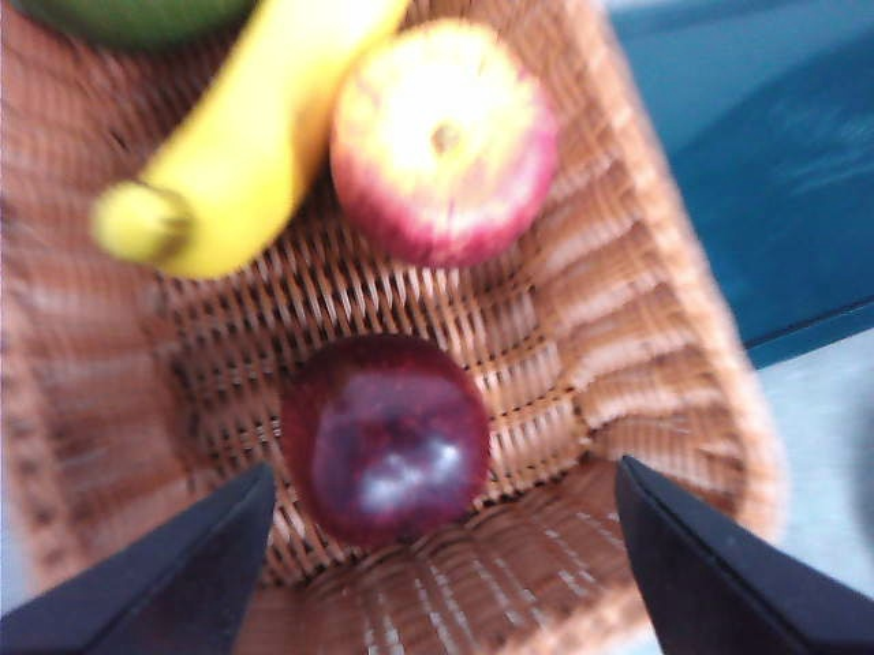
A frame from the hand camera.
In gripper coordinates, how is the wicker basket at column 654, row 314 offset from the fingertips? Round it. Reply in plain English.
Reaching the wicker basket means the fingers travel 7 centimeters right, 1 centimeter up and 8 centimeters forward.
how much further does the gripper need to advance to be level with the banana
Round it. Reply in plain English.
Counting only the direction the gripper points, the banana is ahead of the jaw tips by 8 centimeters.
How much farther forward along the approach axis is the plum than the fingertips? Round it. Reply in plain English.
Moving straight along its axis, the tool tip reaches the level of the plum after 4 centimeters.
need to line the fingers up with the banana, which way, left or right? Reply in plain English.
In the photo, the banana is found to the left of the gripper.
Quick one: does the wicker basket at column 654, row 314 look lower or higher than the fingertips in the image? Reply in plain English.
The wicker basket at column 654, row 314 is higher in the image.
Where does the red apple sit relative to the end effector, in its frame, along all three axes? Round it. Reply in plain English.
In gripper coordinates, the offset from the fingertips to the red apple is 0 centimeters left, 6 centimeters up and 8 centimeters forward.
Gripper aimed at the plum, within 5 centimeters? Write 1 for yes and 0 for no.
1
